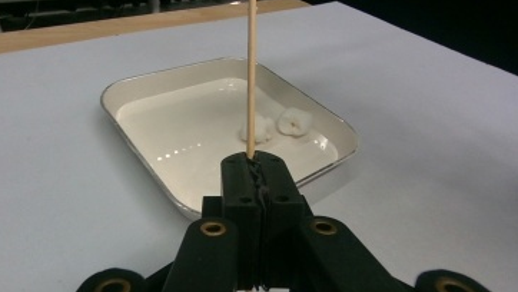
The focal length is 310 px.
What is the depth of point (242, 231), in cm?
7.4
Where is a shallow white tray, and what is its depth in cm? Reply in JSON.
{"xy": [175, 108], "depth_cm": 25.4}
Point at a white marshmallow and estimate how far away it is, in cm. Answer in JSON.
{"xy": [295, 122], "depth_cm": 23.6}
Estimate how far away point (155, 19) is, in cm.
43.4
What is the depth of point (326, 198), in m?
0.205
